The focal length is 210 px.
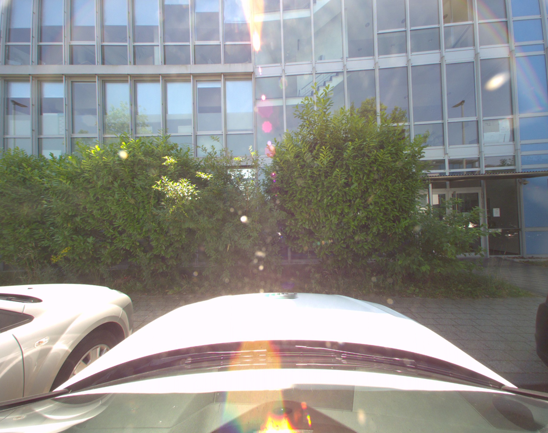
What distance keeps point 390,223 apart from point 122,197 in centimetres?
515

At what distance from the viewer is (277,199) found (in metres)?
4.70

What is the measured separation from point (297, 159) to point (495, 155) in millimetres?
8470

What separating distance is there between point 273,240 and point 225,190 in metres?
1.36

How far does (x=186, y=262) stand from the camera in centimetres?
398

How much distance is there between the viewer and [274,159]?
421 centimetres

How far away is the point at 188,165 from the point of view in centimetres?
457

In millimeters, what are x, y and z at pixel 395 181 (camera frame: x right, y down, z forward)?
(2268, -639, 3971)

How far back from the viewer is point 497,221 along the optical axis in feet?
27.2

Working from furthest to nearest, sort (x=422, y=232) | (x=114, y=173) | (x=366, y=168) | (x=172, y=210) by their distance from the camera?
(x=422, y=232)
(x=114, y=173)
(x=366, y=168)
(x=172, y=210)

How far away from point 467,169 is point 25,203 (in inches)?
595

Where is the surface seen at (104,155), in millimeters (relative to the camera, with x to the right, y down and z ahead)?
(-3432, -1173, 4055)

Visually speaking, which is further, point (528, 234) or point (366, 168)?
point (528, 234)

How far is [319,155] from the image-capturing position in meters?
3.48

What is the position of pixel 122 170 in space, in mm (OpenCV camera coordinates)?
(-3040, -866, 4003)

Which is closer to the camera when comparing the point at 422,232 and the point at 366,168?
the point at 366,168

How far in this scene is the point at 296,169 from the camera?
148 inches

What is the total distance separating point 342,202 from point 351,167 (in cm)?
64

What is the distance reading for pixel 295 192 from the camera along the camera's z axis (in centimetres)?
402

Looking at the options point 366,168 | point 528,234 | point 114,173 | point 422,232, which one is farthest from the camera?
point 528,234

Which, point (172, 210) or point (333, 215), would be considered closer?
point (172, 210)

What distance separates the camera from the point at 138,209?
154 inches

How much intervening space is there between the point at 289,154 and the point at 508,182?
938 centimetres
